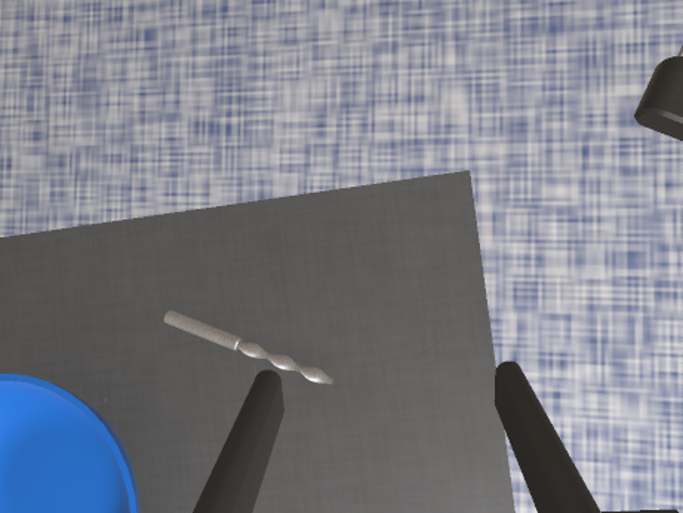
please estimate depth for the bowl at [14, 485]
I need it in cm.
24.1 cm
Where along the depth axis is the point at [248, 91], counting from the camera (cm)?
21.3 cm
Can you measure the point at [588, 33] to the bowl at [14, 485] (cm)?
33.7 cm
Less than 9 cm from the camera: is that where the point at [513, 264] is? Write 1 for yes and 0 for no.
0
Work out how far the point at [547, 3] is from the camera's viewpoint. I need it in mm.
180 mm
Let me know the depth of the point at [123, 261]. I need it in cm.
22.9 cm
